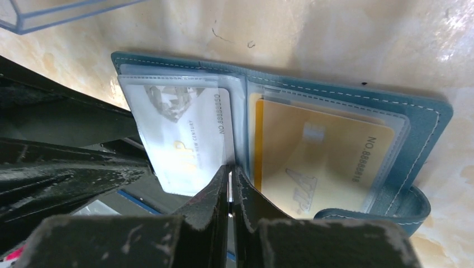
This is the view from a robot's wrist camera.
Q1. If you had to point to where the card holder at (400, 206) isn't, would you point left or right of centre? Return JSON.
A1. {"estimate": "left"}

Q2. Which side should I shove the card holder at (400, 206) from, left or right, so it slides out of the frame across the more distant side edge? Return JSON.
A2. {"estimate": "right"}

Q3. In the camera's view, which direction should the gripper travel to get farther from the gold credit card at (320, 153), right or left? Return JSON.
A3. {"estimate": "left"}

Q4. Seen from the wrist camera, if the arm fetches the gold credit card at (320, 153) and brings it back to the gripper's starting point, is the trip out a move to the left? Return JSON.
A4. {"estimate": "no"}

